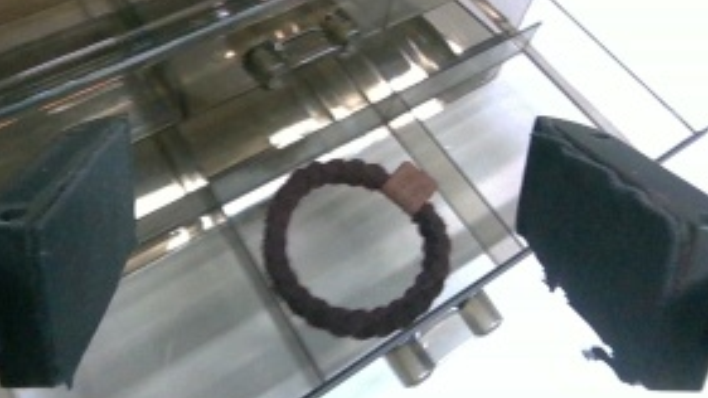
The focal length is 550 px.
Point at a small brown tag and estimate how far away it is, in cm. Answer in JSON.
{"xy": [409, 187], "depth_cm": 17.9}
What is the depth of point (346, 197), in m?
0.222
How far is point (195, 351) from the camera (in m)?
0.187
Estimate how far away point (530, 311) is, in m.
0.198
